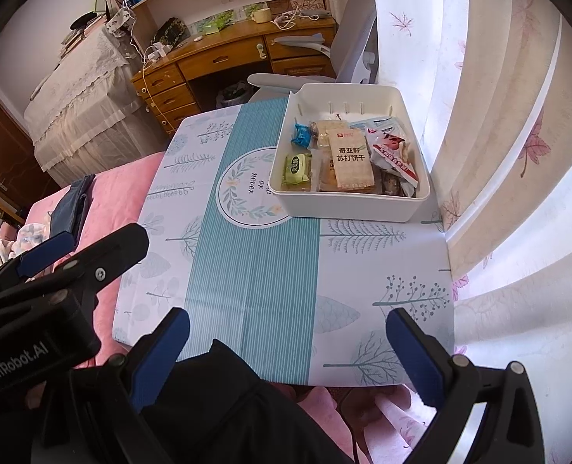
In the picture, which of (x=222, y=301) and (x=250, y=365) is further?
(x=222, y=301)

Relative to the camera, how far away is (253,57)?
0.955m

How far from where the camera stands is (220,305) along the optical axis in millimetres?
373

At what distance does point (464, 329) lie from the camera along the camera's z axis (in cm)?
24.6

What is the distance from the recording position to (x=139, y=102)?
1.184 m

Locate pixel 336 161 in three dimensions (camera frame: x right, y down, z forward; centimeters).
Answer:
(7.8, -11.1, 35.5)

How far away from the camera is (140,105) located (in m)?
1.200

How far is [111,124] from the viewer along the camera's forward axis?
3.771 ft

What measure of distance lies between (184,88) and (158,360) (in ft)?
4.777

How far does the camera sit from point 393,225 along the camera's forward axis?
0.379 meters

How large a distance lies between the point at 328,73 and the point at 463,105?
1.036 m

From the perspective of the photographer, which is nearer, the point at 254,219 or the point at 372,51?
the point at 254,219

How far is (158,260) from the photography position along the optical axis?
17.24 inches

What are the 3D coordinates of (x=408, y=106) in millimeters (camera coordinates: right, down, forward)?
(322, -336, 506)

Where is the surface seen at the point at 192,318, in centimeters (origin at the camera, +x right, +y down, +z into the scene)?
(-16.4, 14.9, 37.1)

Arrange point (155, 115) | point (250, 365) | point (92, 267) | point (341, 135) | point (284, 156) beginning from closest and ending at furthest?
point (92, 267) → point (250, 365) → point (341, 135) → point (284, 156) → point (155, 115)

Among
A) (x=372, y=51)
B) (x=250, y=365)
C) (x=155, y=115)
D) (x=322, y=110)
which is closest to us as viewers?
(x=250, y=365)

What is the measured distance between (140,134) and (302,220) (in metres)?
1.487

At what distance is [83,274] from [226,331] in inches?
12.80

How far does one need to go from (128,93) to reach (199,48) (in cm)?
59.7

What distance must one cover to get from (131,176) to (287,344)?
864 millimetres

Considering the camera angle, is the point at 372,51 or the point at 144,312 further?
the point at 372,51

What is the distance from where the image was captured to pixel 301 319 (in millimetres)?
341
